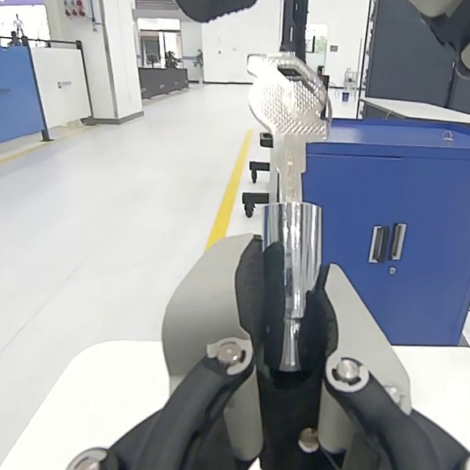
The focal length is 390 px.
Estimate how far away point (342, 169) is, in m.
0.977
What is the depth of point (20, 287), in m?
1.747
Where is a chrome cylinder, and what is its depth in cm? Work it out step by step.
Position in the image: (290, 227)
Edges: (292, 202), (292, 371)
Span in pixels = 371 − 202 = 169 px
True span ≈ 5.0 cm
Depth = focal length × true span / span in pixels = 390 × 5.0 / 169 = 11.5 cm
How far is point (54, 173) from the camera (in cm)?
345.0
